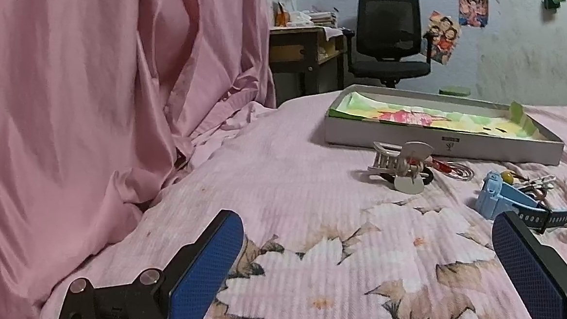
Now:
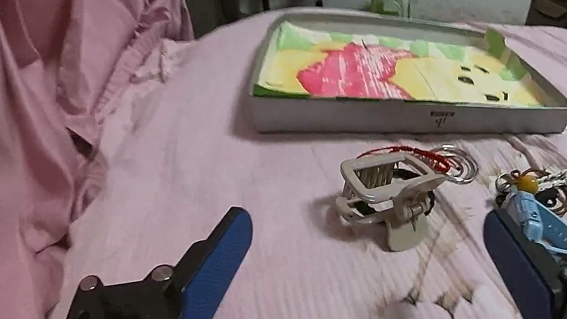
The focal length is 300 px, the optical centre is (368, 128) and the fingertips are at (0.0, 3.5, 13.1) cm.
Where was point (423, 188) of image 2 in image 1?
[416, 151]
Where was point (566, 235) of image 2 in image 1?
[528, 201]
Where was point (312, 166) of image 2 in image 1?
[359, 159]
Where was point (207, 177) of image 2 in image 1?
[291, 155]
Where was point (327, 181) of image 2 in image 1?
[366, 165]
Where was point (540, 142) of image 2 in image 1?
[532, 167]
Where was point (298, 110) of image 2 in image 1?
[356, 131]
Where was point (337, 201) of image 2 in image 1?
[369, 170]
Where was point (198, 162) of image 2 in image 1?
[286, 148]
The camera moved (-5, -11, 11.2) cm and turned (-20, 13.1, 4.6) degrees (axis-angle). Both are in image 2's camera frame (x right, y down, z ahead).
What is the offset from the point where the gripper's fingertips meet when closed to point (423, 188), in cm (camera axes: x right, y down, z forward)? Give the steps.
In image 1: (416, 151)
Lens distortion: small
Without the rotation = (416, 151) rotated by (20, -13.1, -4.6) degrees = (344, 43)
Disparity in y = 43 − 188 = -145 px
Pixels from centre = 43 − 128 = -85 px
Depth = (focal length × move down − pixels from centre × move ahead) / disparity = (300 × (-11) − (-85) × 11.2) / (-145) = (-3300 − (-952)) / (-145) = -2348 / (-145) = 16.2 cm
Right of the camera = (x − centre x) × depth / focal length = (423 − 368) × 16.2 / 300 = 3.0 cm
Down from the camera = (y − centre y) × depth / focal length = (188 − 128) × 16.2 / 300 = 3.2 cm
From the fingertips = (right, down, depth) − fingertips = (3.0, 3.2, 16.2) − (0.0, 3.5, 13.1) = (3.0, -0.3, 3.1) cm
If I closed now, would that point be between the fingertips? no
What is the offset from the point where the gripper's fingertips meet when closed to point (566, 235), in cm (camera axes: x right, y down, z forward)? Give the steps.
In image 1: (528, 201)
Lens distortion: too large to triangulate
Depth by eye ≈ 17.3 cm
Right of the camera ≈ 14.5 cm
Down from the camera ≈ 7.8 cm
From the fingertips = (right, down, depth) − fingertips = (14.5, 7.8, 17.3) − (0.0, 3.5, 13.1) = (14.5, 4.3, 4.2) cm
If I closed now, would that point be between the fingertips? no
